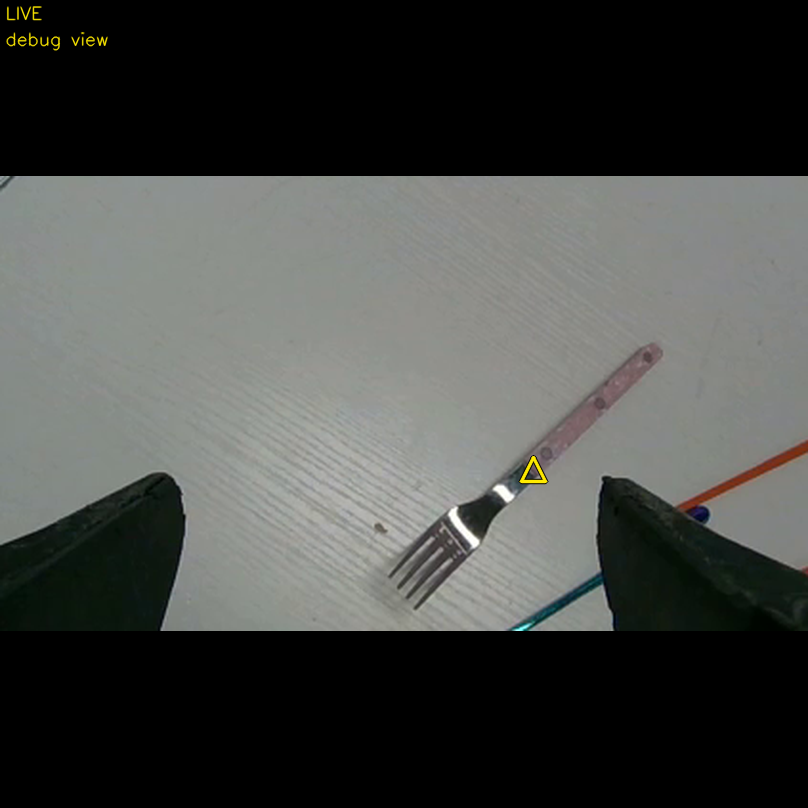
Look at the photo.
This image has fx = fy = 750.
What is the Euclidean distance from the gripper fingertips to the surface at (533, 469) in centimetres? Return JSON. {"result_cm": 26.7}
